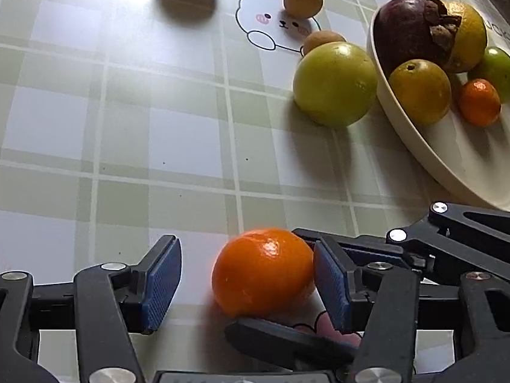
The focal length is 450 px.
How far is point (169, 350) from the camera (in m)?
0.15
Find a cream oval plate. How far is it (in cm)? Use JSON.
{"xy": [500, 166], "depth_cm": 31.0}
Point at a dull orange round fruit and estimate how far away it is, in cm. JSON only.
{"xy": [265, 267], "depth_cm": 15.3}
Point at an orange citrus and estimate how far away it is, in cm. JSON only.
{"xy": [480, 106], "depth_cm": 30.8}
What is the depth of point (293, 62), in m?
0.28
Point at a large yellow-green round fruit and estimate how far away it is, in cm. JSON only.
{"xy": [336, 82], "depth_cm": 23.1}
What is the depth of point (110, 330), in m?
0.07
